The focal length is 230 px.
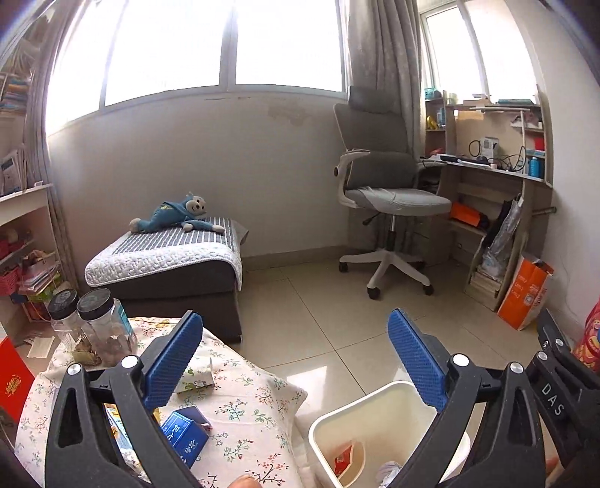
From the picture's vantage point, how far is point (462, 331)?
778 millimetres

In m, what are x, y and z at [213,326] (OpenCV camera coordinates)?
(-0.289, 0.273, 0.748)

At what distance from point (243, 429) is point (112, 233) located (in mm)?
1305

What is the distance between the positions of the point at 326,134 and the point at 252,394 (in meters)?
1.34

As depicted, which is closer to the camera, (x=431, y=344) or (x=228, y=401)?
(x=431, y=344)

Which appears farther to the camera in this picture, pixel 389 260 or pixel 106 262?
pixel 389 260

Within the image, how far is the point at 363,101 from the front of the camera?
1145 mm

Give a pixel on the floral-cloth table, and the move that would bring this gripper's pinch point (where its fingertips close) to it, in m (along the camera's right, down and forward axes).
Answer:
(259,398), offset (-0.063, 0.227, 0.211)

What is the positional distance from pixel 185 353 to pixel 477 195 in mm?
1650

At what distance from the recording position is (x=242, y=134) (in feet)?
3.69

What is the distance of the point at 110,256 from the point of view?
617 millimetres

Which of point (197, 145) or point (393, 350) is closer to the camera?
point (393, 350)

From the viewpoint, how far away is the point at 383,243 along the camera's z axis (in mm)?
1394

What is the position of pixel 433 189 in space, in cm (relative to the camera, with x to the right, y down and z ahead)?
(88.0, -37.4, 125.2)

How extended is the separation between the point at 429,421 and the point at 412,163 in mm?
1329

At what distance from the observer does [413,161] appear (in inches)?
47.66

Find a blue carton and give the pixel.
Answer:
[186,437]

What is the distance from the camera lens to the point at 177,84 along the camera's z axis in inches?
36.45

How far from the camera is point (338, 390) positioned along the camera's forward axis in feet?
2.02
